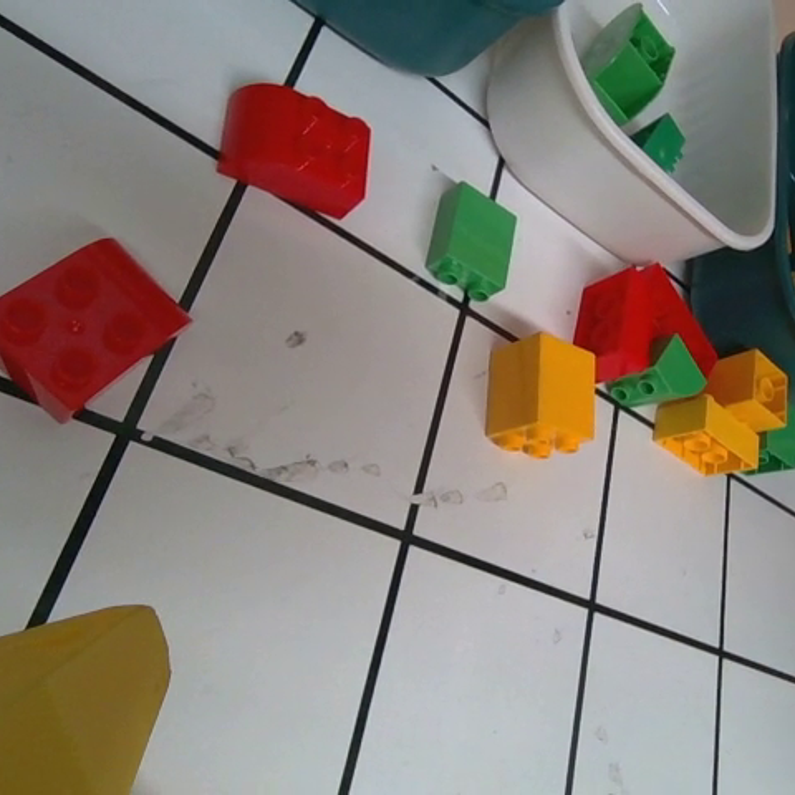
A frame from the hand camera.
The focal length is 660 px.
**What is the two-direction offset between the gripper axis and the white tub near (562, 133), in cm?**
Right 3.4 cm, up 5.1 cm

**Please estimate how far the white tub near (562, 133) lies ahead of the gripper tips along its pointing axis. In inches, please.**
9.2 in

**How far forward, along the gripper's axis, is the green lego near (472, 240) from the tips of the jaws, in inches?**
8.0 in

